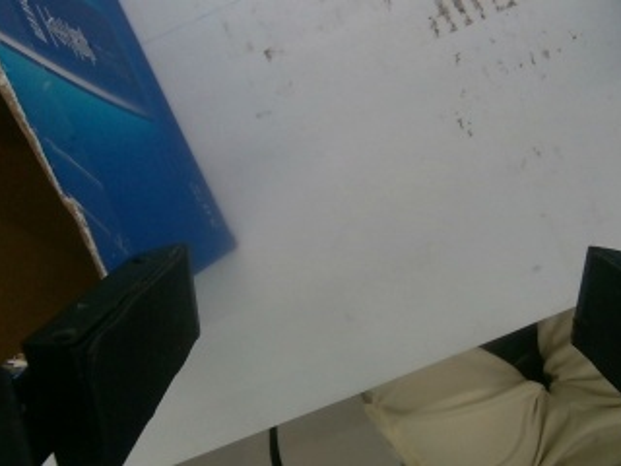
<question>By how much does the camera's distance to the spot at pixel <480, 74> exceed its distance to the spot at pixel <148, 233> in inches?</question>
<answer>~3.7 inches</answer>
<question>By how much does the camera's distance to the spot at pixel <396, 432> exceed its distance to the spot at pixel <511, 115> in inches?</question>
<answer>~5.9 inches</answer>
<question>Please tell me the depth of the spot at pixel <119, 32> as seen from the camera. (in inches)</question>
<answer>~10.4 inches</answer>
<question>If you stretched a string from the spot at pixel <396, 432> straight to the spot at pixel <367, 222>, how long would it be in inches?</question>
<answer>~10.3 inches</answer>
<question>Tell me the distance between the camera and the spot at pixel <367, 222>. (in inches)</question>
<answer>~12.0 inches</answer>
